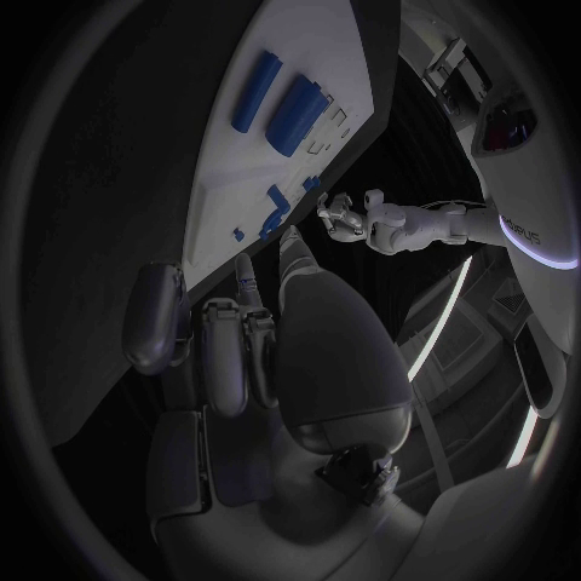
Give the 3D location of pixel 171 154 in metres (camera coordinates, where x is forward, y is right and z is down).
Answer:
(0.085, -0.084, -0.080)

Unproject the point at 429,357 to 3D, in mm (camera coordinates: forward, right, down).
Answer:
(1665, 1961, 741)

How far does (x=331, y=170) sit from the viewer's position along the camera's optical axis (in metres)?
0.454

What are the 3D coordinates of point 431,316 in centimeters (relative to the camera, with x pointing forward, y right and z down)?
(196.5, 229.2, 33.0)

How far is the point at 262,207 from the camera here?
0.809ft

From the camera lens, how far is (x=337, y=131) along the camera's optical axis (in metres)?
0.219

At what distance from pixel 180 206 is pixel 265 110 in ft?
0.356

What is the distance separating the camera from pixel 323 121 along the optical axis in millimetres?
157

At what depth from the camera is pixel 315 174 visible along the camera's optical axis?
352mm

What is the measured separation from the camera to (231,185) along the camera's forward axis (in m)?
0.144

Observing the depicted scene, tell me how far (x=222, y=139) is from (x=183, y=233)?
103 millimetres

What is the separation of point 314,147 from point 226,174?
12.6 centimetres

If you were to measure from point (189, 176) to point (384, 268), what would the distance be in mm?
1283

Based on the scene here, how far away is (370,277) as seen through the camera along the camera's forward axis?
1123 mm

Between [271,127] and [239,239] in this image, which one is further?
[239,239]

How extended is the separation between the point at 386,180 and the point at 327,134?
3.766 ft

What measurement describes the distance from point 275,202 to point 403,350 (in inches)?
109.05

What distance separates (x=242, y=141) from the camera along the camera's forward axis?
0.123m

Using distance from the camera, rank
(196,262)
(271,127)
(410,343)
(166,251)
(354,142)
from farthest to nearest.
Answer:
(410,343) > (354,142) > (196,262) > (166,251) > (271,127)

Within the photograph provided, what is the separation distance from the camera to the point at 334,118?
0.518 ft

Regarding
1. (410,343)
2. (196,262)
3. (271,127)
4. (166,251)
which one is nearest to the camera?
(271,127)

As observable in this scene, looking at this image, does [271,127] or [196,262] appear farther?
[196,262]

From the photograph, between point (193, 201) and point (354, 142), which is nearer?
point (193, 201)
